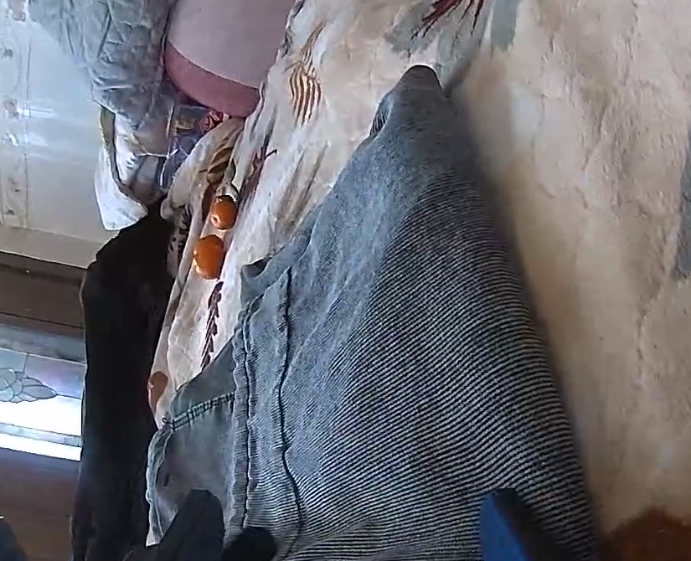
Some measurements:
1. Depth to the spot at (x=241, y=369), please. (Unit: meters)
About 0.283 m
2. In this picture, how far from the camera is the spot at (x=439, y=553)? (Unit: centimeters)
About 11.9 cm
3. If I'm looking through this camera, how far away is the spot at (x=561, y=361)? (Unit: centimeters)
About 11.2 cm
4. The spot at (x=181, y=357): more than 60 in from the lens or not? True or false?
False
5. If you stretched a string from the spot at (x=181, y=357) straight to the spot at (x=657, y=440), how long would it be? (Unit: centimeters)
About 57.2 cm
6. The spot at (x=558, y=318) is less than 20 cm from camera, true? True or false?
True
